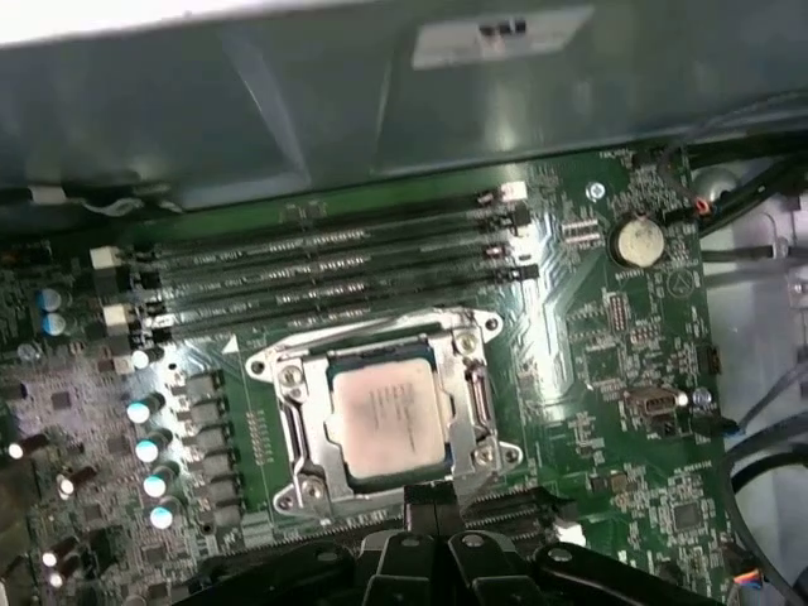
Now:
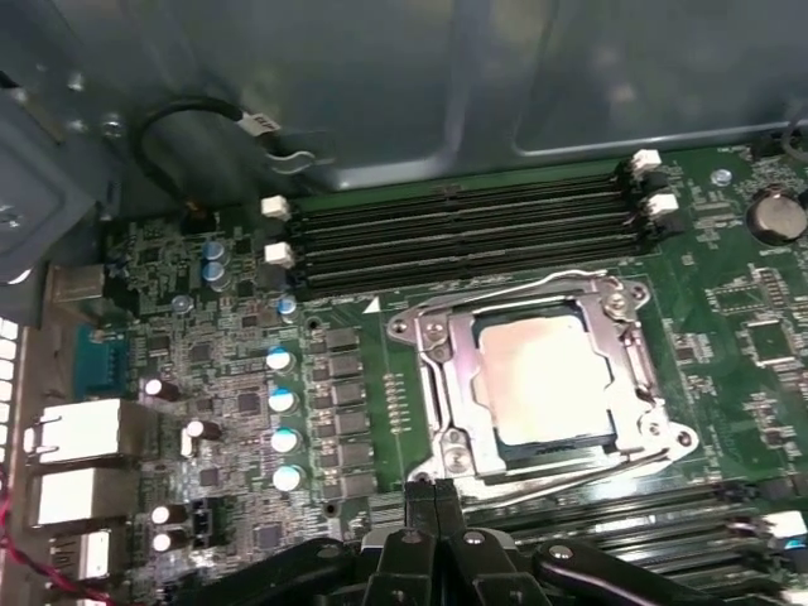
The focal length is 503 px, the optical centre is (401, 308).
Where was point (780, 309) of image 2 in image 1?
[620, 334]
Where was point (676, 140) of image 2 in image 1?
[556, 149]
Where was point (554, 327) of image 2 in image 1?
[405, 370]
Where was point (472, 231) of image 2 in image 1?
[330, 265]
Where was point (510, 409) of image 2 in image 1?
[359, 446]
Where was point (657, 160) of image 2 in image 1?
[523, 195]
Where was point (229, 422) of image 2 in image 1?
[102, 463]
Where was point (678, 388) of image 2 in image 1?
[515, 411]
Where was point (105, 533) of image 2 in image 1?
[2, 583]
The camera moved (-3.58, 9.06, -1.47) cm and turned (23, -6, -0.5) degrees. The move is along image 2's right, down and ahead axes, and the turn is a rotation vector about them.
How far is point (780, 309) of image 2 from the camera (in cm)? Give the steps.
Same point in image 1: (620, 334)
Lens distortion: small
Corrected for the turn = (620, 334) rotated by (-23, 6, 0.5) degrees = (716, 564)
Parallax in y = 564 − 309 = 255 px
Pixels from centre = 564 − 308 = 256 px
Depth = (focal length × move down − pixels from centre × move ahead) ÷ parallax = (503 × 9.06 − 256 × (-1.47)) ÷ 255 = (4557.18 − (-376.32)) ÷ 255 = 4933.5 ÷ 255 = 19.3 cm
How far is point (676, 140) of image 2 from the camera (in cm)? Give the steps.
Same point in image 1: (556, 149)
Lens distortion: small
Corrected for the turn = (556, 149) rotated by (-23, 6, 0.5) degrees = (609, 356)
Parallax in y = 356 − 140 = 216 px
Pixels from centre = 356 − 308 = 48 px
Depth = (focal length × move down − pixels from centre × move ahead) ÷ parallax = (503 × 9.06 − 48 × (-1.47)) ÷ 216 = (4557.18 − (-70.56)) ÷ 216 = 4627.74 ÷ 216 = 21.4 cm
